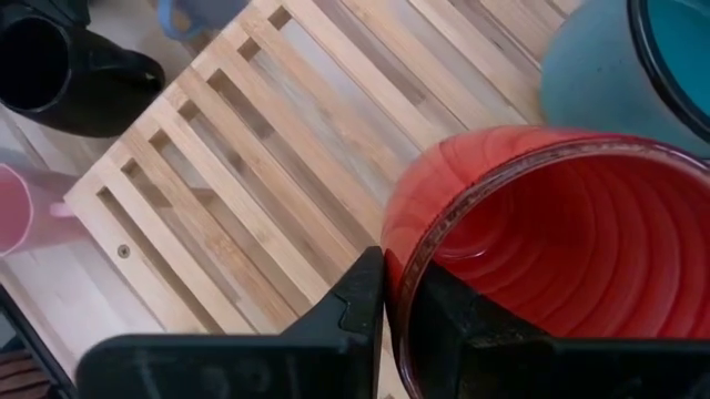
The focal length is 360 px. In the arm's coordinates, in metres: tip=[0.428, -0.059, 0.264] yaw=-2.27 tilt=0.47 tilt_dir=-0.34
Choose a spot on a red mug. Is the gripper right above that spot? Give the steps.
Red mug: pixel (558, 215)
Going straight down, the gripper lands at: (396, 264)
Offset right in the picture ≈ 0.062 m
Offset up in the picture ≈ 0.017 m
Picture right, in the arm's axes = (cos(yaw), sin(yaw)) = (cos(-2.27), sin(-2.27)) = (-0.644, -0.765)
Picture up, in the arm's axes = (-sin(yaw), cos(yaw)) = (0.765, -0.644)
Move = offset right × picture right + offset up × picture up = 0.062 × (-0.644, -0.765) + 0.017 × (0.765, -0.644) = (-0.027, -0.058) m
Goal = tip + move = (0.428, -0.059) + (-0.027, -0.058) = (0.401, -0.117) m
Distance to move = √((-0.027)² + (-0.058)²) = 0.064 m
Lined up (within 0.02 m)? 0.064 ≥ 0.02, so no
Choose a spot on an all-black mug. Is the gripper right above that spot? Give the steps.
All-black mug: pixel (80, 83)
Going straight down, the gripper lands at: (396, 264)
Offset right in the picture ≈ -0.273 m
Offset up in the picture ≈ 0.131 m
Picture right, in the arm's axes = (cos(yaw), sin(yaw)) = (cos(-2.27), sin(-2.27)) = (-0.644, -0.765)
Picture up, in the arm's axes = (-sin(yaw), cos(yaw)) = (0.765, -0.644)
Move = offset right × picture right + offset up × picture up = -0.273 × (-0.644, -0.765) + 0.131 × (0.765, -0.644) = (0.276, 0.124) m
Goal = tip + move = (0.428, -0.059) + (0.276, 0.124) = (0.704, 0.065) m
Distance to move = √(0.276² + 0.124²) = 0.303 m
Lined up (within 0.02 m)? 0.303 ≥ 0.02, so no
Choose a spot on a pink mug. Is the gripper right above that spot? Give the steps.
Pink mug: pixel (40, 225)
Going straight down, the gripper lands at: (396, 264)
Offset right in the picture ≈ -0.393 m
Offset up in the picture ≈ 0.015 m
Picture right, in the arm's axes = (cos(yaw), sin(yaw)) = (cos(-2.27), sin(-2.27)) = (-0.644, -0.765)
Picture up, in the arm's axes = (-sin(yaw), cos(yaw)) = (0.765, -0.644)
Move = offset right × picture right + offset up × picture up = -0.393 × (-0.644, -0.765) + 0.015 × (0.765, -0.644) = (0.265, 0.291) m
Goal = tip + move = (0.428, -0.059) + (0.265, 0.291) = (0.693, 0.232) m
Distance to move = √(0.265² + 0.291²) = 0.394 m
Lined up (within 0.02 m)? 0.394 ≥ 0.02, so no
